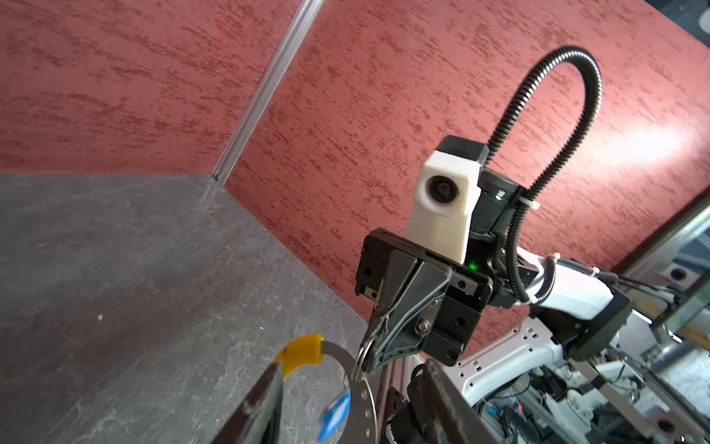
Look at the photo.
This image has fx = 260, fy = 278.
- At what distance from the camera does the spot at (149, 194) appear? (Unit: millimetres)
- 571 millimetres.
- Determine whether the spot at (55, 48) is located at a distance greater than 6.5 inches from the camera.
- Yes.
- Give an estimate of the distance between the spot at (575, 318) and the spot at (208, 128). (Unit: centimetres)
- 87.8 centimetres.
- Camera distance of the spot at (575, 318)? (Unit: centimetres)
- 39.5 centimetres.
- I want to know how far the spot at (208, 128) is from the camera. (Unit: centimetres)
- 71.3 centimetres.
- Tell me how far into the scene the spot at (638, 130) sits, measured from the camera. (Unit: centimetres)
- 59.9 centimetres.
